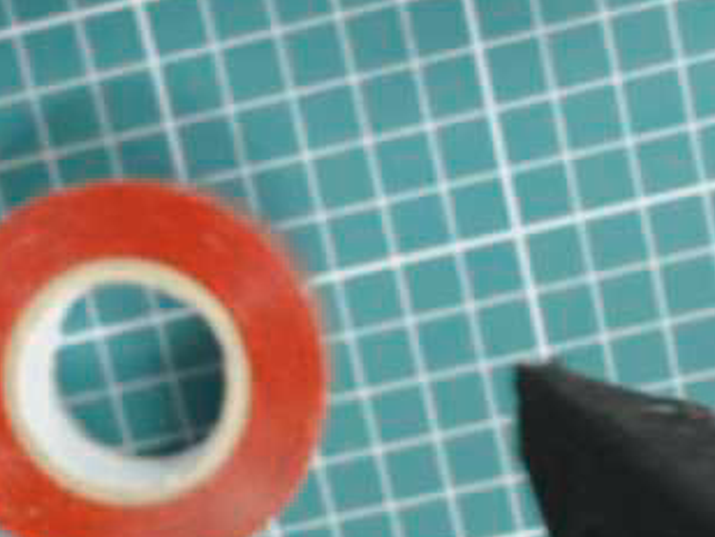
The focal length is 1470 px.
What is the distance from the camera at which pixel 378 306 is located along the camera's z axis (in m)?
0.24

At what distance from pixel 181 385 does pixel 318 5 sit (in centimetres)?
6.5

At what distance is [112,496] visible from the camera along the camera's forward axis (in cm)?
22.7

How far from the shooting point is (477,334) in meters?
0.24

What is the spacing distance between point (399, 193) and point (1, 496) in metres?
0.08

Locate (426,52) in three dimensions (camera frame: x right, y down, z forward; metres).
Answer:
(0.011, -0.034, 0.237)

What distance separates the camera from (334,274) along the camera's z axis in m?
0.24

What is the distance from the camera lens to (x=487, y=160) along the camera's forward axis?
0.785ft

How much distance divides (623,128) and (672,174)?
11mm

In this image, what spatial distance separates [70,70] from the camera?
0.24 metres

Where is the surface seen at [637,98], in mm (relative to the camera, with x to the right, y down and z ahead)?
(44, -27, 238)

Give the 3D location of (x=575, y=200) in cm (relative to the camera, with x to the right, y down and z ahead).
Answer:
(3.5, -1.1, 24.0)

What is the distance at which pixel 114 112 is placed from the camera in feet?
0.78

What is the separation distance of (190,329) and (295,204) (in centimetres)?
2.7

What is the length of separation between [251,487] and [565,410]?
0.09 metres

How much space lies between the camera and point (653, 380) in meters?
0.24

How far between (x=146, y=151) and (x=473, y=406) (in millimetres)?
68

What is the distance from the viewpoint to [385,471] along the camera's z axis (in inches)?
9.69
